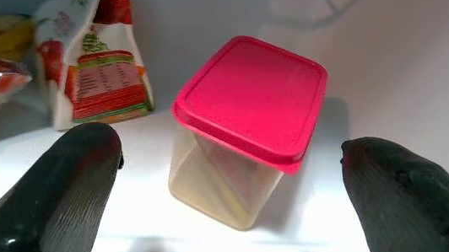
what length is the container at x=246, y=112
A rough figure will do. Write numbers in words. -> ten centimetres
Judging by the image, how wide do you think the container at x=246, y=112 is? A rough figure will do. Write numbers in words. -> six centimetres
